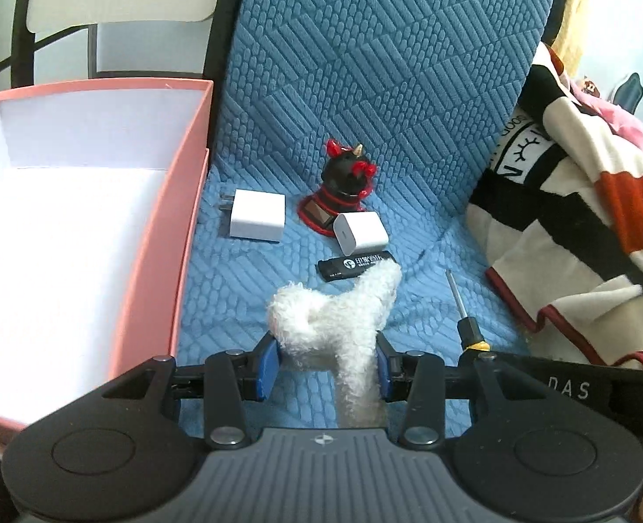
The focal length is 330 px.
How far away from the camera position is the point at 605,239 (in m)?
0.241

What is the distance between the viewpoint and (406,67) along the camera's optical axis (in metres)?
0.316

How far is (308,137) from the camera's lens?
1.192 feet

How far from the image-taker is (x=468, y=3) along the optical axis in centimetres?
26.0

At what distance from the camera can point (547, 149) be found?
0.349m

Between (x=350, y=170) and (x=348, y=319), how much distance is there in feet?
0.706

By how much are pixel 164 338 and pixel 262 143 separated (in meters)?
0.260

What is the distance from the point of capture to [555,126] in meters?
0.304

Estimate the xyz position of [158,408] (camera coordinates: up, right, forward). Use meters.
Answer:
(-0.036, -0.040, 0.068)

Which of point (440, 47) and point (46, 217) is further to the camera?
point (440, 47)

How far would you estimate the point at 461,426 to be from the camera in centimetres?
22.7

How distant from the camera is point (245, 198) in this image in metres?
0.318

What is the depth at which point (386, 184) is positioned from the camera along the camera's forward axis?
412mm

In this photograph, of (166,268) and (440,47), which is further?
(440,47)

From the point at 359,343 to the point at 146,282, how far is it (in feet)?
0.321

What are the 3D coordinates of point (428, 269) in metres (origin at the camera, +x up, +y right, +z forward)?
(-0.009, 0.119, 0.353)

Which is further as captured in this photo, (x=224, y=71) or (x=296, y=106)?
(x=296, y=106)

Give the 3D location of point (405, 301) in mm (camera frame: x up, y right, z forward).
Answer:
(-39, 81, 312)

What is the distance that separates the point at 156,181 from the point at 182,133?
0.208ft

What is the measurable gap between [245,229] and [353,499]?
11.15 inches

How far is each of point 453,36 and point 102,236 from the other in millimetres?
432
